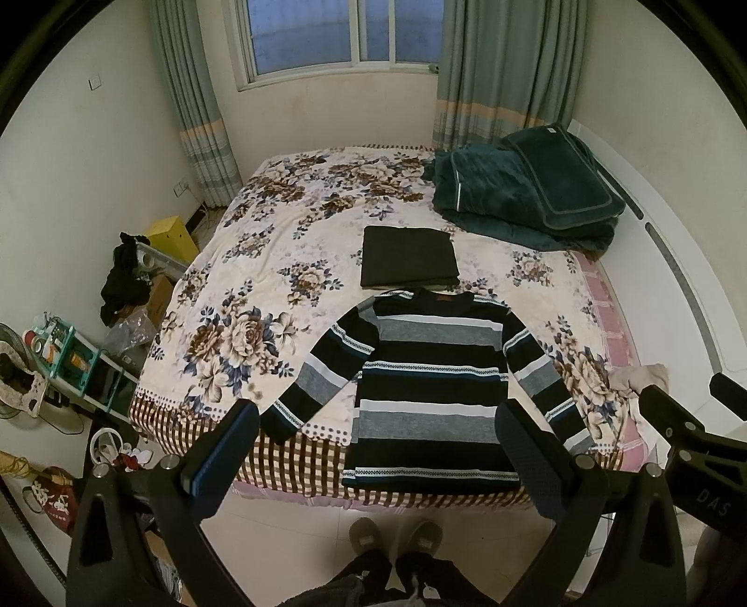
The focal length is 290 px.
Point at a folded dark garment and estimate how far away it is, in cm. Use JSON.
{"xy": [408, 256], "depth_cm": 91.2}
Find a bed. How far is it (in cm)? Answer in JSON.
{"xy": [290, 224], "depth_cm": 109.9}
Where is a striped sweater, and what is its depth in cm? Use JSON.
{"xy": [430, 378], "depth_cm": 72.5}
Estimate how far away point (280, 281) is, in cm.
92.4
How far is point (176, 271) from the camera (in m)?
1.39
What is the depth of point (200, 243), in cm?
174.9
